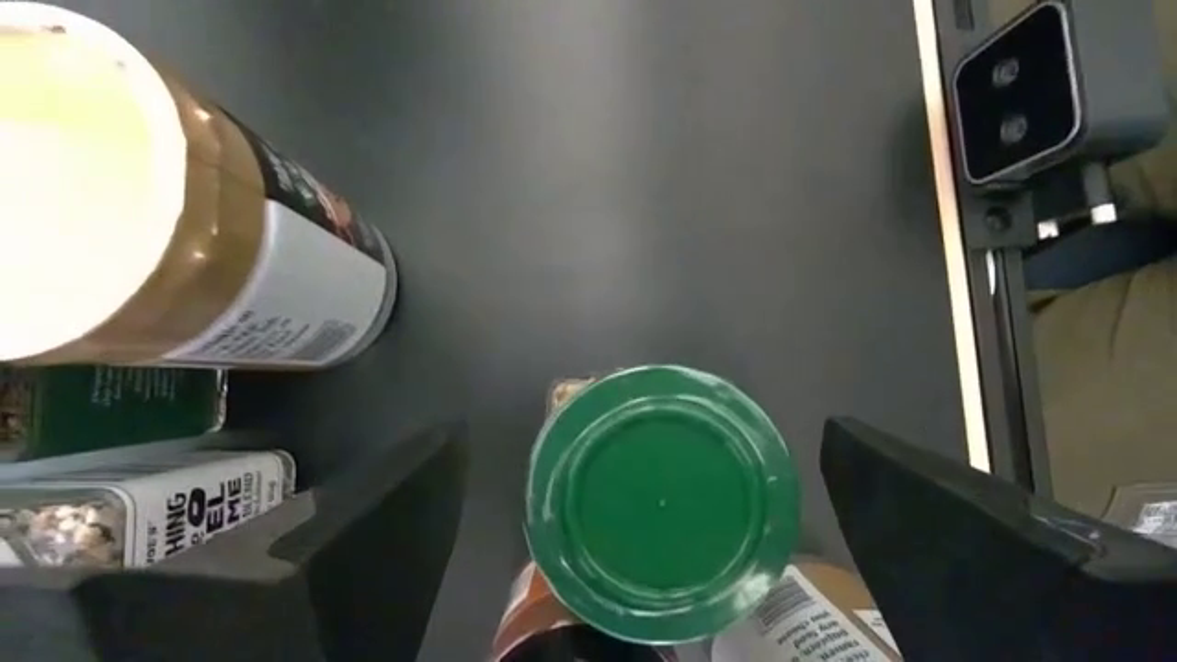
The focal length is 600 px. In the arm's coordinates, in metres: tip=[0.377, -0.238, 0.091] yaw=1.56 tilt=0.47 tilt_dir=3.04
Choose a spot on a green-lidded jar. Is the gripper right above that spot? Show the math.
Green-lidded jar: at (662, 501)
Where the gripper would land: (648, 440)
Gap right in the picture ≈ 0.000 m
Gap up in the picture ≈ -0.008 m
Picture right, in the arm's axes = (cos(yaw), sin(yaw)) = (cos(1.56), sin(1.56)) = (0.011, 1.000)
Picture up, in the arm's axes = (-sin(yaw), cos(yaw)) = (-1.000, 0.011)
Move = gap right × picture right + gap up × picture up = 0.000 × (0.011, 1.000) + (-0.008) × (-1.000, 0.011) = (0.008, 0.000) m
New position = tip + move = (0.377, -0.238) + (0.008, 0.000) = (0.385, -0.238) m
Length of the move = √(0.008² + 0.000²) = 0.008 m
Lined up (within 0.02 m)? 0.008 < 0.02, so yes
